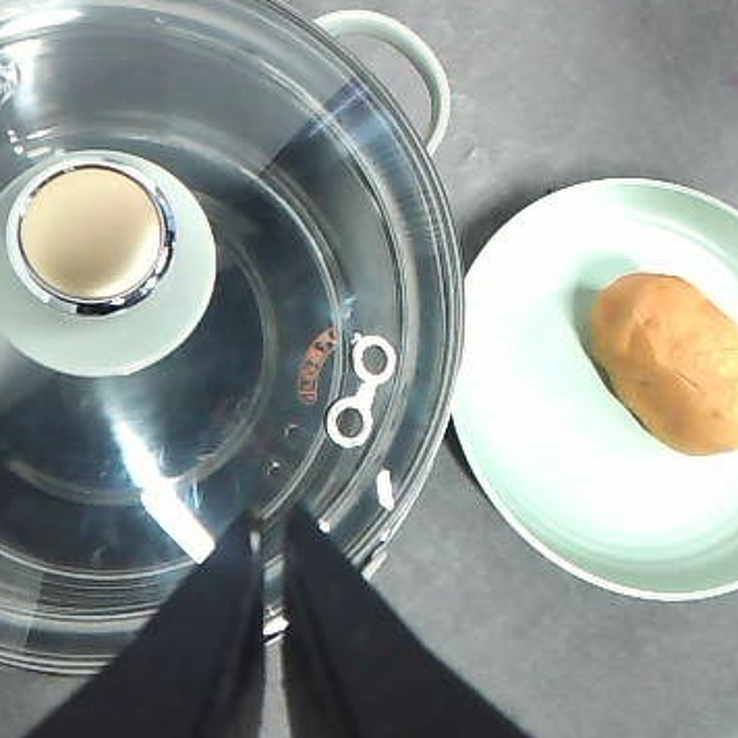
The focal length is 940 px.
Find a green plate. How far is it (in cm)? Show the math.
Pixel: (647, 521)
Edge pixels: (634, 594), (676, 186)
Size in pixels = sqrt((676 - 634)**2 + (594 - 186)**2) = 410 px
Actual size ~ 20.5 cm
Depth = focal length * actual size / size in pixels = 940 * 20.5 / 410 = 47.0 cm
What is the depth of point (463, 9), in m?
0.520
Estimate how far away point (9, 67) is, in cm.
35.2
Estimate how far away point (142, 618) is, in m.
0.306
